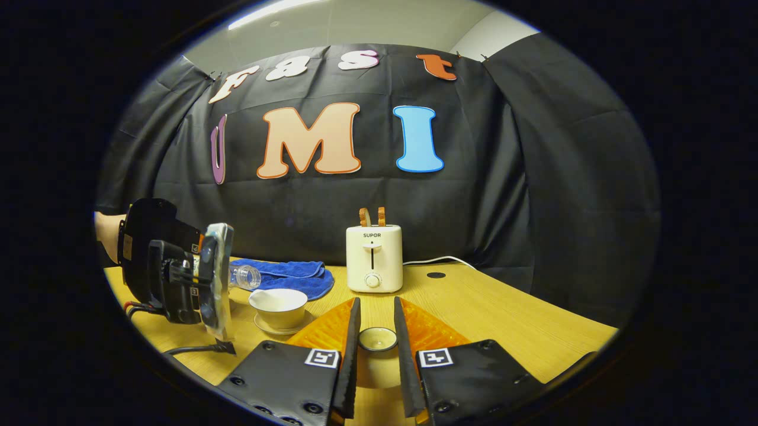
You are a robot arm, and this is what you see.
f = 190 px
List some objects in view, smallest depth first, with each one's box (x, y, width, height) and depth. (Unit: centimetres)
1. white bowl: [359, 327, 38, 25]; 10.1 cm
2. white toaster: [346, 225, 57, 68]; 40.5 cm
3. blue towel: [231, 259, 103, 42]; 46.3 cm
4. orange letter: [257, 102, 104, 77]; 60.1 cm
5. blue letter: [393, 106, 51, 67]; 62.3 cm
6. black curtain: [142, 44, 390, 247]; 62.4 cm

